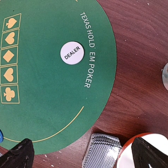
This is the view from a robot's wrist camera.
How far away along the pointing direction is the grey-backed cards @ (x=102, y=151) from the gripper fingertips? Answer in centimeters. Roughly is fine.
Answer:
8
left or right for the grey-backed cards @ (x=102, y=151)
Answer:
right
